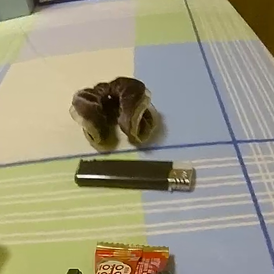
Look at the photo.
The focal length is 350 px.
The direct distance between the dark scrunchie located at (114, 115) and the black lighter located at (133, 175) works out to 2.1 inches.
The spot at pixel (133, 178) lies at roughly 9.6 inches from the camera.
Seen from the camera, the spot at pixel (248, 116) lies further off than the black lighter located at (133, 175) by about 2.1 inches.
